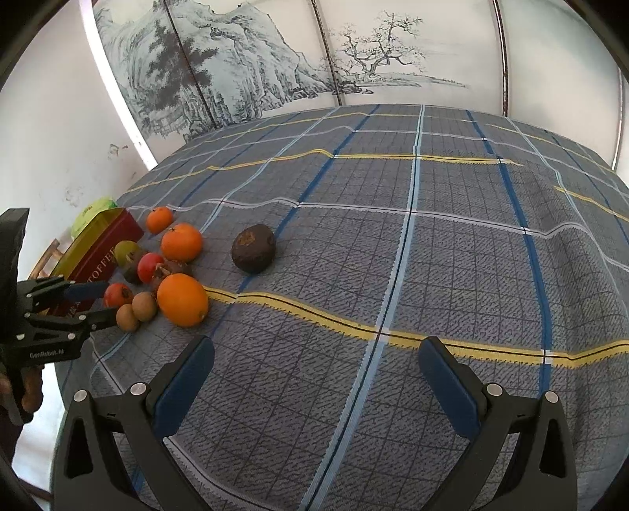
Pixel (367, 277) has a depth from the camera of 151 millimeters.
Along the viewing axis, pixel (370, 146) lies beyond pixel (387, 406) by 192 millimeters.
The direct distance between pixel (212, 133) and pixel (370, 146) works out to 649 millimeters.
